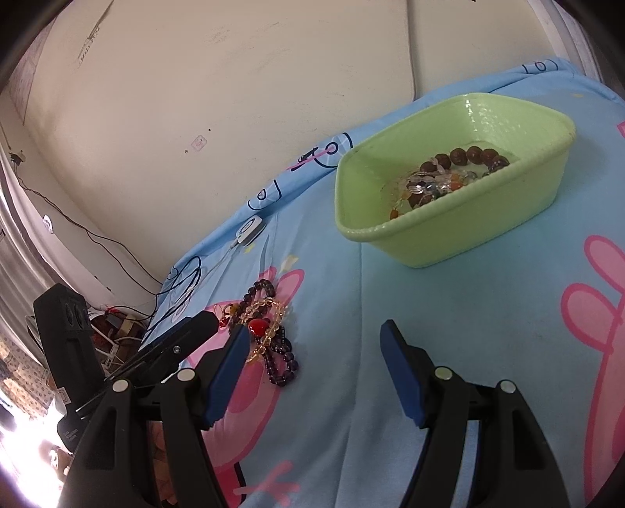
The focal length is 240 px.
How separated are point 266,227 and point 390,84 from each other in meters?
0.319

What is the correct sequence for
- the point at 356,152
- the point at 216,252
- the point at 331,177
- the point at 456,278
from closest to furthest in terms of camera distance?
the point at 456,278
the point at 356,152
the point at 331,177
the point at 216,252

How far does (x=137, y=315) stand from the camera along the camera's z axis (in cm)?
65.1

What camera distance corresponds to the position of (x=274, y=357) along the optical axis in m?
0.177

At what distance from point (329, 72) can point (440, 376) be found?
40.9cm

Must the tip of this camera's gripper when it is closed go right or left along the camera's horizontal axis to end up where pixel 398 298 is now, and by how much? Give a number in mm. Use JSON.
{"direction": "right", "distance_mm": 50}

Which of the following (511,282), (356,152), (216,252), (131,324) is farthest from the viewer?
(131,324)

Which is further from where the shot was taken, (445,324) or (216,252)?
(216,252)

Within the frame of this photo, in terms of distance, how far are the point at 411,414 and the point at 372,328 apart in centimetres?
7.3

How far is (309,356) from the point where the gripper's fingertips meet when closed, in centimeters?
3.6

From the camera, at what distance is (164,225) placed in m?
0.551

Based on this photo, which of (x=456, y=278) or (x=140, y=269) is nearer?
(x=456, y=278)

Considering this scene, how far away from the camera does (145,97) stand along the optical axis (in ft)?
1.017

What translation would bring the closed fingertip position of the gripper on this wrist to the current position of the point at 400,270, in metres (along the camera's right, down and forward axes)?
(0.057, -0.034, 0.026)

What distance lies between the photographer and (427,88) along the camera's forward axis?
274 millimetres

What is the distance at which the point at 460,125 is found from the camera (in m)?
0.181

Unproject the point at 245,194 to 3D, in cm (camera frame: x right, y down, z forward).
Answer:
(-14.6, -15.1, 47.0)

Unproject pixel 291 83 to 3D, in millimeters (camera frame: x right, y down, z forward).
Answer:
(-39, -300, 306)

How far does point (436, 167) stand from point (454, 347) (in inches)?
6.07

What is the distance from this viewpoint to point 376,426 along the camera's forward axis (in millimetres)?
95

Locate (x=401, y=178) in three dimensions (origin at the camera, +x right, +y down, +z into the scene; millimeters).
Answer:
(90, -91, 225)

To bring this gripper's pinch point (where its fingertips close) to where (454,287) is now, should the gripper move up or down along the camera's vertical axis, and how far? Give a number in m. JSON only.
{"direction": "up", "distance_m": 0.025}

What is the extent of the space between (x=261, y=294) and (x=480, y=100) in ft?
1.003

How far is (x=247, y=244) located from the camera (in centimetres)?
40.9

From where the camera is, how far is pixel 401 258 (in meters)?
0.138

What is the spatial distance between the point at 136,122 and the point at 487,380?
2.165 feet
